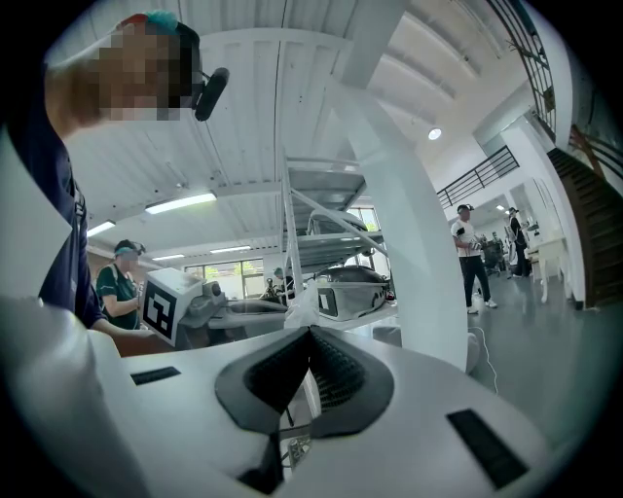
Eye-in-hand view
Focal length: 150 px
At what distance from the camera does point <375, 197> appear? In cm, please. Roughly is fine. Digits only.
=> 68
Which would the camera see as farther away: point <240, 230> or point <393, 210>?
=> point <240, 230>
Estimate the camera's range to point <220, 219>. In cm, please. Roughly is fine. Digits only.
=> 273
